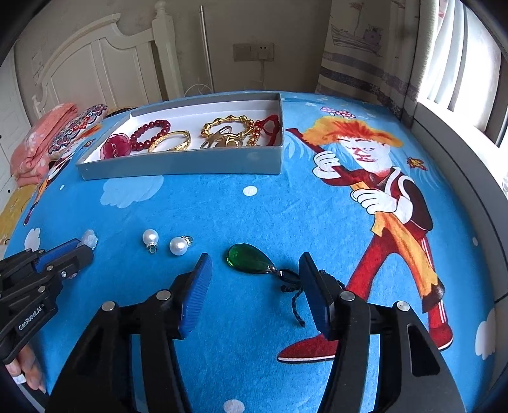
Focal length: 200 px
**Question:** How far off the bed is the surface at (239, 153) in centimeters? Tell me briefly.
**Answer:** Its height is 2.6 cm.

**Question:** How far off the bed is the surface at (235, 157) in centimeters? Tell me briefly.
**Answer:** It's 2.1 cm up.

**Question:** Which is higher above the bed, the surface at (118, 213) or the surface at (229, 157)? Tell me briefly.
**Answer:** It's the surface at (229, 157).

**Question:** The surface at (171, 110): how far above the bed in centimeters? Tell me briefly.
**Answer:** Its height is 1.5 cm.

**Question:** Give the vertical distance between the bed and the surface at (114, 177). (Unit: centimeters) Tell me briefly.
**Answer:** Its height is 0.0 cm.

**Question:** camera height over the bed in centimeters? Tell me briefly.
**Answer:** The camera is at 12.7 cm.

